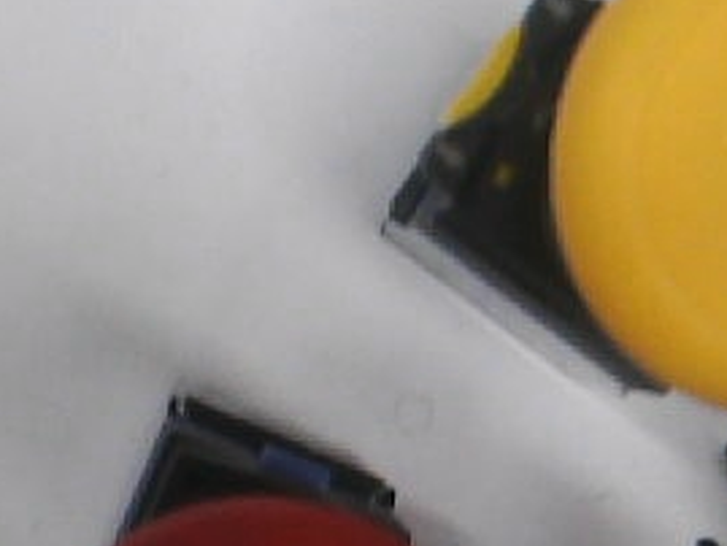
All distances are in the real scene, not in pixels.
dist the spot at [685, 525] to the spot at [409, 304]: 1.9 in.
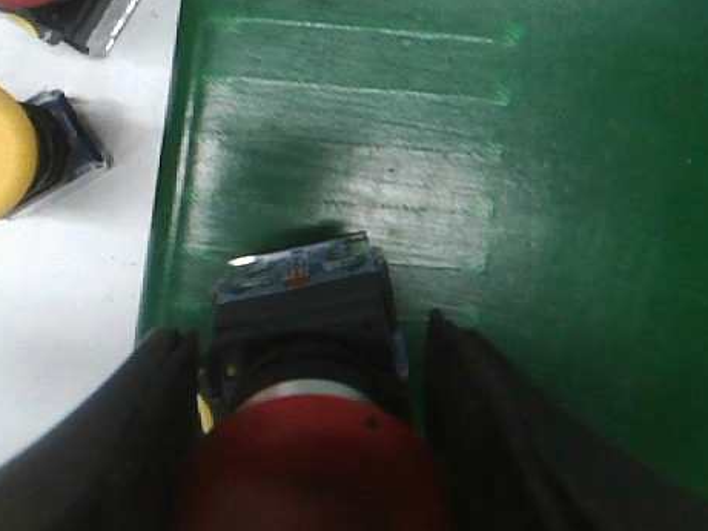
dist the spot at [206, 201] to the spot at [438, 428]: 3.7 in.
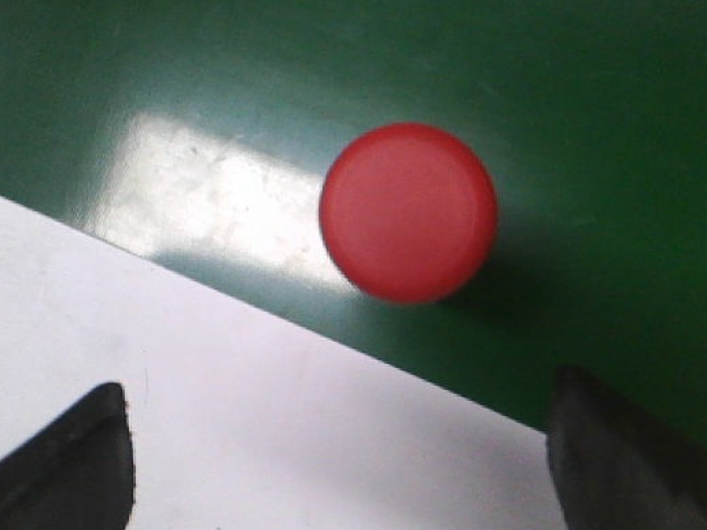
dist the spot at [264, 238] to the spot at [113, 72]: 3.1 in.
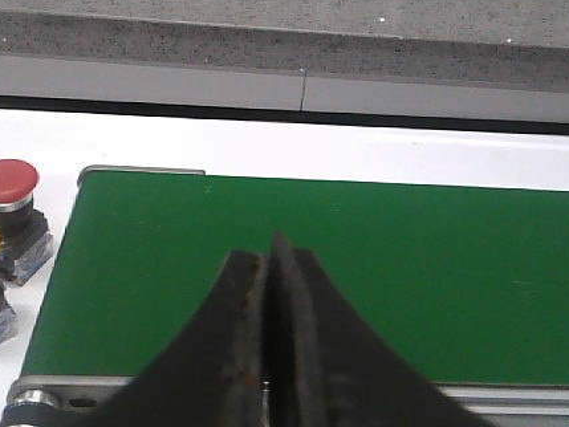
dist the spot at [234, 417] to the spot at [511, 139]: 23.4 in.
